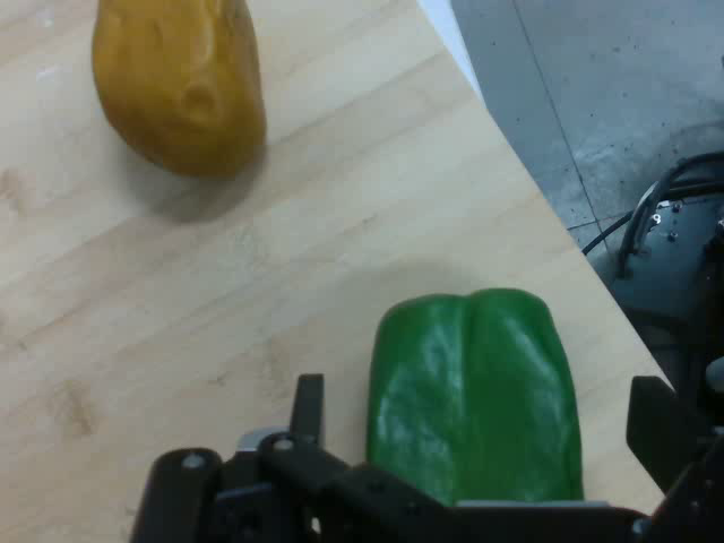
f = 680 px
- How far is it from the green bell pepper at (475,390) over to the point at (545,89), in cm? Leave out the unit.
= 79.4
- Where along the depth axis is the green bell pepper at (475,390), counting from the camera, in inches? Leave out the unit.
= 7.4
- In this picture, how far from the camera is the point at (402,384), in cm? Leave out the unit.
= 19.2
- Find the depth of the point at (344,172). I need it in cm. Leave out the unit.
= 27.5
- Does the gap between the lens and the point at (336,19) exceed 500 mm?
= no
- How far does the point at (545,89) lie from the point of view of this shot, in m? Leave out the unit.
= 0.905
